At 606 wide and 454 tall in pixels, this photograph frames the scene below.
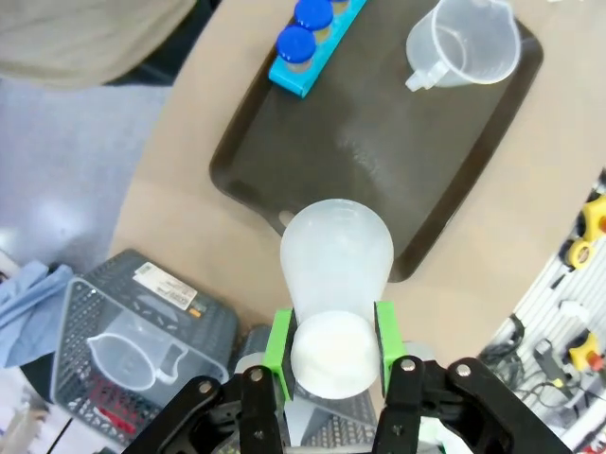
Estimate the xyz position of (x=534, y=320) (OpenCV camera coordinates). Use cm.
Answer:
(51.6, 19.9, 64.3)

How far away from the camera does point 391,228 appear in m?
0.435

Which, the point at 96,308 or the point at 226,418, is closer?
the point at 226,418

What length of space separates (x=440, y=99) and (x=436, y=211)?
142 mm

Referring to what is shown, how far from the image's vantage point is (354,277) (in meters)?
0.171

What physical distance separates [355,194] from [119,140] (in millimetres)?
1254

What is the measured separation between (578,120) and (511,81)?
0.141m

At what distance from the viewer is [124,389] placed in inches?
21.04

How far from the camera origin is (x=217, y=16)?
0.352m

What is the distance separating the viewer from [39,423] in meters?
1.893

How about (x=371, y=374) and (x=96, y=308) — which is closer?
(x=371, y=374)

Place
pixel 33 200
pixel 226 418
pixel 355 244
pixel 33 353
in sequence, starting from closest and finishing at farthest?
pixel 226 418
pixel 355 244
pixel 33 353
pixel 33 200

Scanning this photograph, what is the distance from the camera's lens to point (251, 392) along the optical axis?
0.317 feet

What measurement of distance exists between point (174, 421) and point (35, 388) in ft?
6.330

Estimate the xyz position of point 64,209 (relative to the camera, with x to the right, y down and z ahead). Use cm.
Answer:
(-117.1, -11.2, 138.1)

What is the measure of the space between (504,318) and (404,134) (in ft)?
1.119

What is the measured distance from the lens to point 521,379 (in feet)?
2.286

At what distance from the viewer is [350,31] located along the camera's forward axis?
1.169ft

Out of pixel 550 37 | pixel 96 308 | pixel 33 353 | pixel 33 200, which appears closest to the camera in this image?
pixel 550 37

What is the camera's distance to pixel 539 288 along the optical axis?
61.7cm

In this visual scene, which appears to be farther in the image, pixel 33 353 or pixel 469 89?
pixel 33 353

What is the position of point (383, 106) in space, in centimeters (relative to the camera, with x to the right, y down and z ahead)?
(9.1, -15.0, 38.5)

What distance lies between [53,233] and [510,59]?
1.894 m
